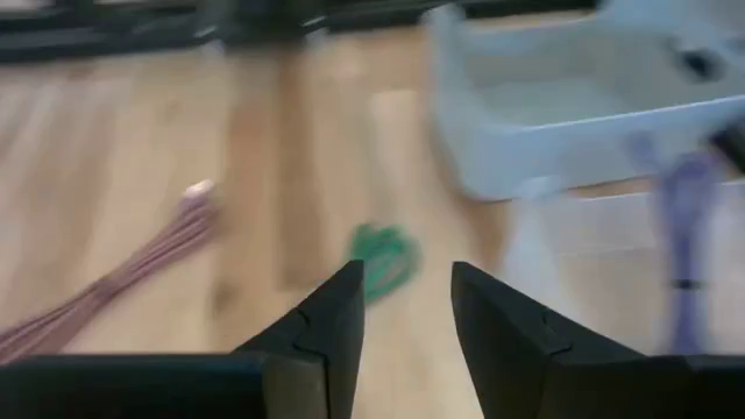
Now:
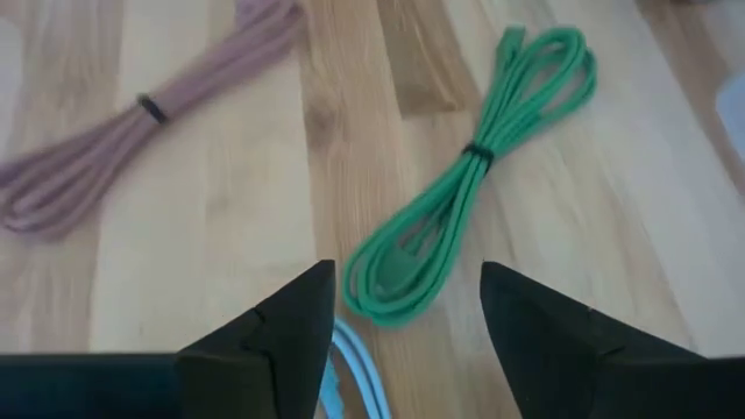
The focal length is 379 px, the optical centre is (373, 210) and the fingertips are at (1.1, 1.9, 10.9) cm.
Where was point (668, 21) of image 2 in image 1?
[470, 217]
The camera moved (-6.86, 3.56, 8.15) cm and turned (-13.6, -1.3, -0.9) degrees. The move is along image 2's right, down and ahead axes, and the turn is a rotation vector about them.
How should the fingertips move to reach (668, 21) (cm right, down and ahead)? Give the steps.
In image 1: (470, 217)
Lens distortion: small
Corrected for the turn = (470, 217) rotated by (13.6, 1.3, 0.9) degrees = (482, 127)
Disparity in x = 482 − 668 = -186 px
Pixels from centre = 482 − 373 = 109 px
Depth = (focal length × move right − pixels from centre × move ahead) ÷ disparity = (379 × (-6.86) − 109 × 8.15) ÷ (-186) = (-2599.94 − 888.35) ÷ (-186) = -3488.29 ÷ (-186) = 18.8 cm
Right of the camera ≈ 14.9 cm
Down from the camera ≈ -9.5 cm
Offset = (right, down, depth) − fingertips = (14.9, -9.5, 18.8) − (1.1, 1.9, 10.9) = (13.8, -11.4, 7.9) cm
Between the fingers? no
